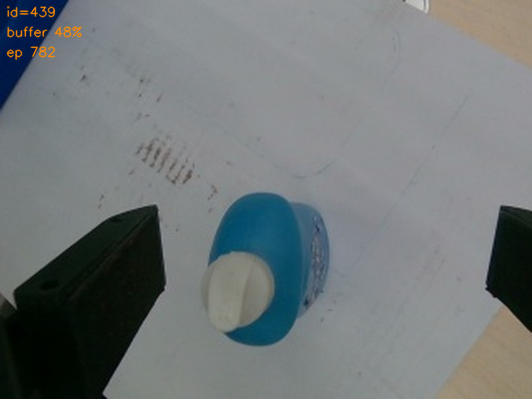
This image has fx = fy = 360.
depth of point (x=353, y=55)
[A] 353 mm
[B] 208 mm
[A] 353 mm

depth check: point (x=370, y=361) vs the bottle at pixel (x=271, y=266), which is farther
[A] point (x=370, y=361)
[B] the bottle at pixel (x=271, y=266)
[A] point (x=370, y=361)

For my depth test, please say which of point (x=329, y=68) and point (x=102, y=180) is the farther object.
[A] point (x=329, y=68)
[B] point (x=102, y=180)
[B] point (x=102, y=180)

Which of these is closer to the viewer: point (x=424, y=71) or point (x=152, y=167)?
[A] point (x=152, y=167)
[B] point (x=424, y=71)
[B] point (x=424, y=71)

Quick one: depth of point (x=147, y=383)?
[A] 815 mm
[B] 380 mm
[B] 380 mm

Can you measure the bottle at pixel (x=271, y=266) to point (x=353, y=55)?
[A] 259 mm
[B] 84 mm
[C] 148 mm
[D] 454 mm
[A] 259 mm

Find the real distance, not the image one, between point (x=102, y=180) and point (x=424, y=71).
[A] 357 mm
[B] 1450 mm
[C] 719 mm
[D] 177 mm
[A] 357 mm

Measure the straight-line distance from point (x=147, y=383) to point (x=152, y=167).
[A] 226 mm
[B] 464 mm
[A] 226 mm

